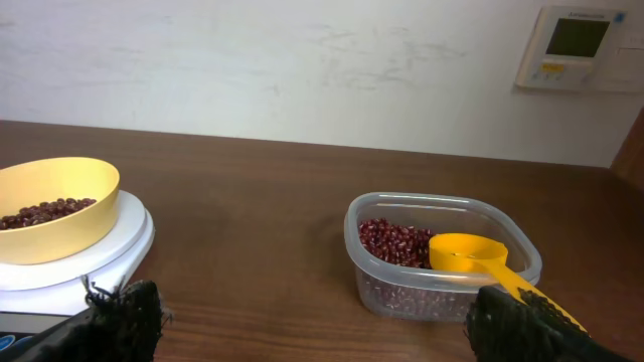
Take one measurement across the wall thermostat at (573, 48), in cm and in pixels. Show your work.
Physical size: about 13.8 cm
Edge pixels: (528, 45), (612, 51)
Size in the image = sqrt((612 - 528)^2 + (51 - 45)^2) = 84 px
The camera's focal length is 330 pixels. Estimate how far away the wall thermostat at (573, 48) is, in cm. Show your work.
Depth = focal length * physical size / size in the image = 330 * 13.8 / 84 = 54.2 cm
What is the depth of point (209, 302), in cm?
29.7
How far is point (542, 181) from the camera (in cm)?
57.1
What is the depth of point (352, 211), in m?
0.31
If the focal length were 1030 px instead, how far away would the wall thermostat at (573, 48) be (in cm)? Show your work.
Depth = focal length * physical size / size in the image = 1030 * 13.8 / 84 = 169.2 cm
